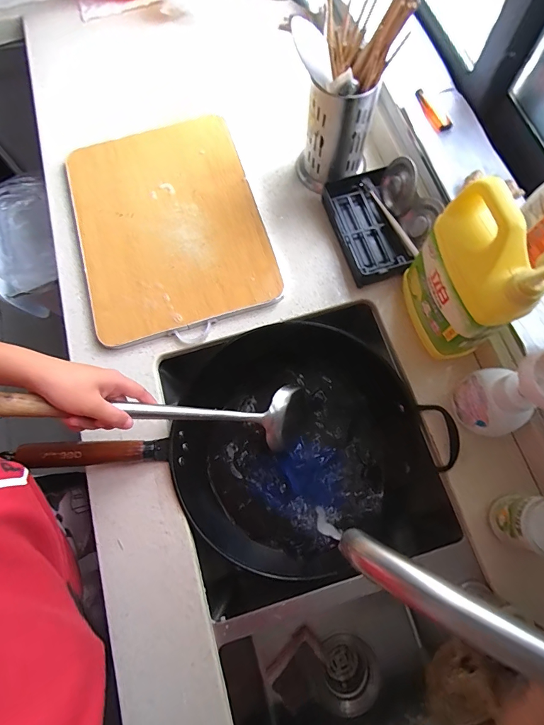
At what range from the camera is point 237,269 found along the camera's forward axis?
1.973ft

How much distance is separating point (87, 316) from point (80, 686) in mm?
471

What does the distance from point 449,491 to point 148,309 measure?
0.52 m

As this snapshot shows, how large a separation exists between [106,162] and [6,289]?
0.30 m

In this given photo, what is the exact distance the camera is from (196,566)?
0.49 m

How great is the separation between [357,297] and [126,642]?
561 mm

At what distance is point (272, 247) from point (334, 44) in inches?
11.09

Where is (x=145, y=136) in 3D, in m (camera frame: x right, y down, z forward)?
(-0.233, -0.415, 0.692)

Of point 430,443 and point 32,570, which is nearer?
point 32,570

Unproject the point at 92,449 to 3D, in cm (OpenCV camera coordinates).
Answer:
(-23.5, 11.4, 49.3)

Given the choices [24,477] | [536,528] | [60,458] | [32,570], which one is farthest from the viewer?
[60,458]

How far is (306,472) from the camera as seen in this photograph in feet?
1.88

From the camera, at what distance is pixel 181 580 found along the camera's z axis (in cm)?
47.9

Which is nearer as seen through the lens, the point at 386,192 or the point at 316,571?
the point at 316,571

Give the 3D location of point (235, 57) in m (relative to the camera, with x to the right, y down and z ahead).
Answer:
(-0.092, -0.772, 0.952)

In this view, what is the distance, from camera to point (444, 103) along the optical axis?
23.55 inches

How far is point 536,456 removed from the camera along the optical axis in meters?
0.49

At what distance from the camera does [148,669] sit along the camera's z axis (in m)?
0.45

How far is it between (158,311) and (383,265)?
1.187ft

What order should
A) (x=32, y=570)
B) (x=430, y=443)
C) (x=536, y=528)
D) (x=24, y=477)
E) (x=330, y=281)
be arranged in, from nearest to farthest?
1. (x=32, y=570)
2. (x=24, y=477)
3. (x=536, y=528)
4. (x=430, y=443)
5. (x=330, y=281)

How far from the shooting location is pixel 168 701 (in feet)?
1.45

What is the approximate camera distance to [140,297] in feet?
1.95

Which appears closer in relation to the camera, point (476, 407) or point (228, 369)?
point (476, 407)
